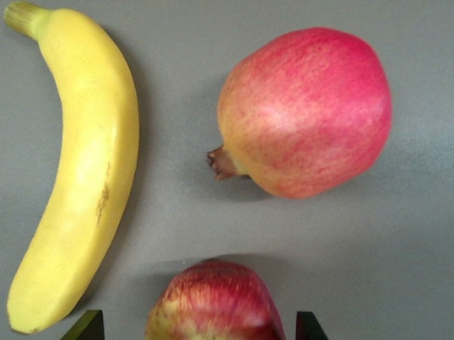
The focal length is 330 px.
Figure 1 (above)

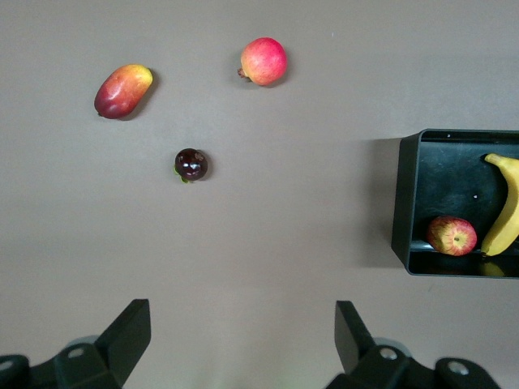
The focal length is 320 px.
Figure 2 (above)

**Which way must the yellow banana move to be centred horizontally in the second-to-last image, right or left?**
right

